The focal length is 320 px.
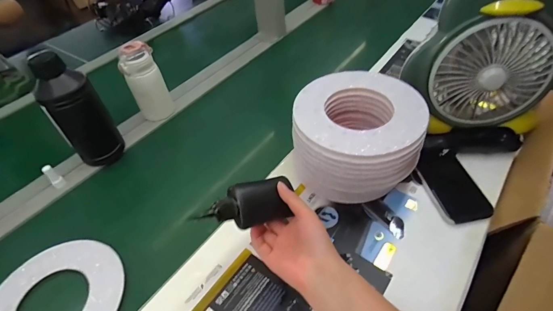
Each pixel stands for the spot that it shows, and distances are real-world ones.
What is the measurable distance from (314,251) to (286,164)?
25.4cm

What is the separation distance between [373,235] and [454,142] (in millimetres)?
252

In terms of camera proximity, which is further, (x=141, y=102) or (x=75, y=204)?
(x=141, y=102)

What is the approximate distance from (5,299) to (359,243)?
52.2 centimetres

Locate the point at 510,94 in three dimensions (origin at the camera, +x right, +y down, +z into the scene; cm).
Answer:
(39.8, -10.3, 55.2)

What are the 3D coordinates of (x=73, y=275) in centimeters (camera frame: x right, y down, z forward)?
(-30.4, 18.0, 48.5)

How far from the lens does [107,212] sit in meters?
0.664

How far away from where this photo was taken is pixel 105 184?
663mm

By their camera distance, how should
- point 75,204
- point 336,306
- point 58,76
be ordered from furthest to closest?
point 75,204
point 58,76
point 336,306

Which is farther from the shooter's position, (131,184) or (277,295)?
(131,184)

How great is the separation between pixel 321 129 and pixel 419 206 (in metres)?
0.207

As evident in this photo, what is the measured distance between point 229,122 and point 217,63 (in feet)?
0.696

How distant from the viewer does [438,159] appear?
61.4cm

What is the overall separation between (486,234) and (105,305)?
56.7 cm

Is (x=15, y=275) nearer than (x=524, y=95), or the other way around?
(x=15, y=275)

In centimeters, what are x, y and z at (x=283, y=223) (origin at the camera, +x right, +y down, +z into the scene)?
(1.0, 9.2, 43.7)

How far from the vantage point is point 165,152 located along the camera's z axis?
72.2 centimetres

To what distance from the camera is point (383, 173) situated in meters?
0.467

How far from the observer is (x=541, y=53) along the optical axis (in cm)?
56.3

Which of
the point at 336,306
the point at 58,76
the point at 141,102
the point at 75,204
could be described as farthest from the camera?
the point at 141,102

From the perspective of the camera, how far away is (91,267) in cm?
49.3

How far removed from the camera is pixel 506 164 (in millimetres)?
554

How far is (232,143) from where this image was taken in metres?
0.758
